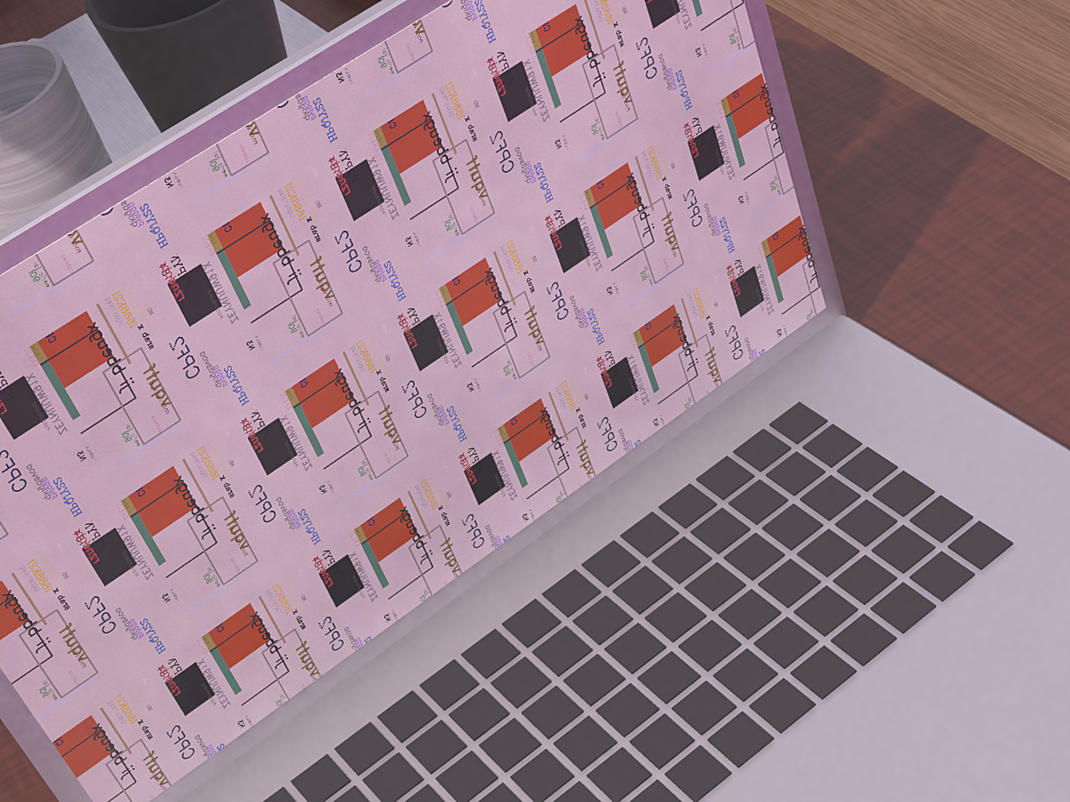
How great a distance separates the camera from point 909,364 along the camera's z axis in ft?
2.448

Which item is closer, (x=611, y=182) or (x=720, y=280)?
(x=611, y=182)

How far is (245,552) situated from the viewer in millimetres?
652

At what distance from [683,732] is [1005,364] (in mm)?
214

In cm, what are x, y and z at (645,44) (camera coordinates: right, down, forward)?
(3.9, -12.5, 66.8)

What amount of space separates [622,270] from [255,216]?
6.08 inches

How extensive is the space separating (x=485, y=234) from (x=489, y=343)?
4.2 centimetres

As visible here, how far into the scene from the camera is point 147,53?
0.871 m

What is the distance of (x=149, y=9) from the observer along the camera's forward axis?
93.2 centimetres

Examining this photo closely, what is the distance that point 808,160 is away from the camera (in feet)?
2.865

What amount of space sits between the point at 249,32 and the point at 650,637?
0.371 metres

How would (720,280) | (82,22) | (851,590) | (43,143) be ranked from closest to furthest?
(851,590), (720,280), (43,143), (82,22)

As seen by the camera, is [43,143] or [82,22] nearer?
[43,143]

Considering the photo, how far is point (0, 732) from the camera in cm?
73.7

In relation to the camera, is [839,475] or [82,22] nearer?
[839,475]

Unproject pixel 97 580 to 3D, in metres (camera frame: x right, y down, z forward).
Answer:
(-0.143, 0.059, 0.623)

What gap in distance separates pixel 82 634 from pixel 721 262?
0.902ft

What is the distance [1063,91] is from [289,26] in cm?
108.6

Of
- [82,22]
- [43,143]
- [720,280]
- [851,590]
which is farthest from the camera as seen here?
[82,22]

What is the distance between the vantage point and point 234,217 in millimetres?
601

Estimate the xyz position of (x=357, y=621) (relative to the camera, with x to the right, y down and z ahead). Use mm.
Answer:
(-65, 80, 691)

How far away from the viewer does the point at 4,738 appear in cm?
73.4

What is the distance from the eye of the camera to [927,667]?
25.23 inches
